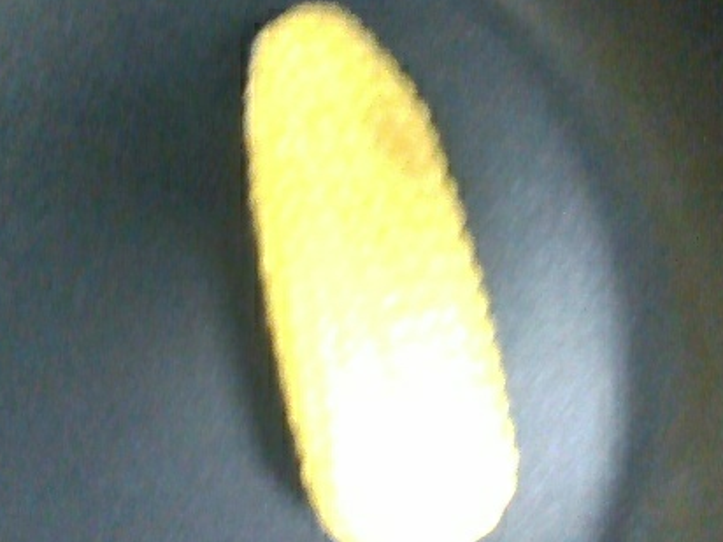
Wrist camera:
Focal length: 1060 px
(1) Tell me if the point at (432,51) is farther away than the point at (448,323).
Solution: yes
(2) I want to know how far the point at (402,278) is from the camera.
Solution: Its depth is about 0.162 m.
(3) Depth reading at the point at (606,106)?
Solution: Depth: 0.182 m.
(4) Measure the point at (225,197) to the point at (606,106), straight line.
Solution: My estimate is 0.068 m.
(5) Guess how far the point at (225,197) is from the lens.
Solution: That's 0.190 m.
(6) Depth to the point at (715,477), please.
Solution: I'd say 0.179 m.
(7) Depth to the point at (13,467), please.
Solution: Around 0.189 m.
